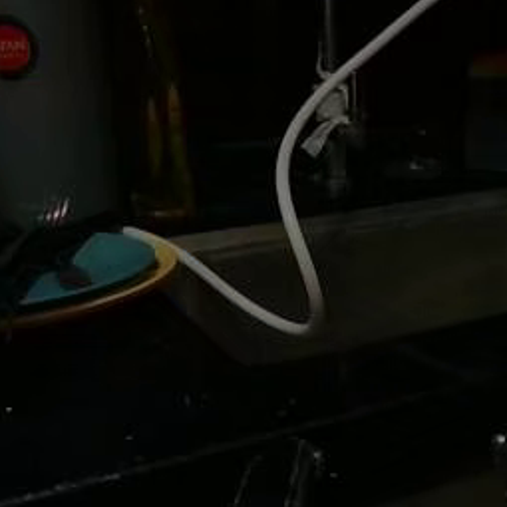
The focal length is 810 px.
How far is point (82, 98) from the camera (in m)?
0.66
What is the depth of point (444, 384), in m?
0.36
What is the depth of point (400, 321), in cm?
87.2
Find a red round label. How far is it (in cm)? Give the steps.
Location: (8, 46)
Edges: (7, 18), (7, 76)
Span in pixels = 76 - 18 = 58 px
True span ≈ 4.2 cm
Distance from the camera = focal length · true span / span in pixels = 810 · 4.2 / 58 = 58.7 cm
